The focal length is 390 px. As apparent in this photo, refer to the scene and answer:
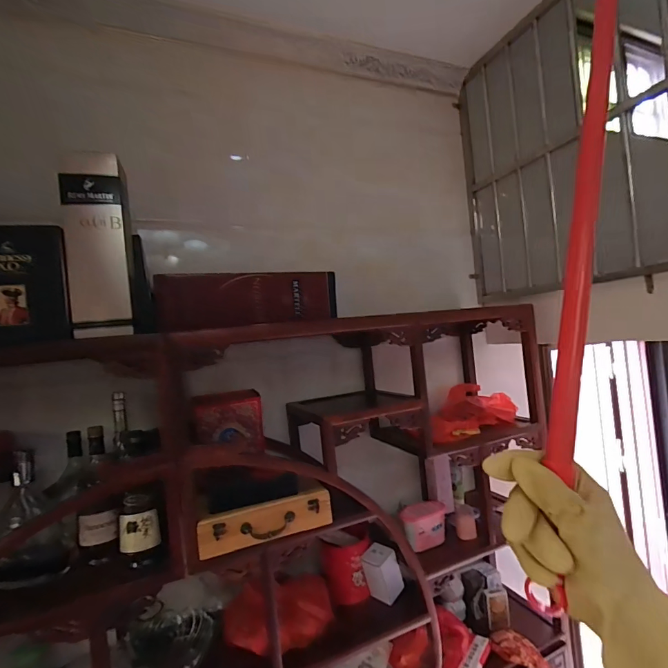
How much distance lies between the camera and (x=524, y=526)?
1.008ft

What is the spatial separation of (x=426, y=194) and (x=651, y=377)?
147.4 cm

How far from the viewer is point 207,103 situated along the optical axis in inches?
55.98

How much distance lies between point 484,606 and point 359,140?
6.026ft

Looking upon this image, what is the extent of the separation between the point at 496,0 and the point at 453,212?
47.27 inches

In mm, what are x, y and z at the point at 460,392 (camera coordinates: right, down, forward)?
(461, 213, 1418)

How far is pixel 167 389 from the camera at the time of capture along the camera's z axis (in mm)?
842

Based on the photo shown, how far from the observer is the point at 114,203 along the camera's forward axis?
2.736 ft

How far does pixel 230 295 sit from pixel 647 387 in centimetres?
214.3

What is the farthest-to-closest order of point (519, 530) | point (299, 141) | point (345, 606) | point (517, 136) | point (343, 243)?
point (343, 243) → point (299, 141) → point (517, 136) → point (345, 606) → point (519, 530)

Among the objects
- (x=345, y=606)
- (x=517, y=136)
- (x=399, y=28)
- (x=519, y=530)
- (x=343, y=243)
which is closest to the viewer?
(x=519, y=530)

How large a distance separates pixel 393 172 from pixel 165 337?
138.0 cm

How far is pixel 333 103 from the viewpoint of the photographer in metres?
1.614

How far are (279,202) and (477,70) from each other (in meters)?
0.926

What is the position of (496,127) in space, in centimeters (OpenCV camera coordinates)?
(60.1, -76.4, 143.8)

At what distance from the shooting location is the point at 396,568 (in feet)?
3.563

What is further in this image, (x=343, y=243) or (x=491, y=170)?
(x=343, y=243)

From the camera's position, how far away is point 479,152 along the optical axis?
4.969 ft

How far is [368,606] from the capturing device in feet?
3.613

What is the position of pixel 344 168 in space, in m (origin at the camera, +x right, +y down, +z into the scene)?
(0.048, -0.744, 1.753)

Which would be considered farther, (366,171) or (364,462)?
(366,171)

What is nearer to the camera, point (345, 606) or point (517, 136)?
point (345, 606)

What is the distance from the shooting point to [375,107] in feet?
5.428
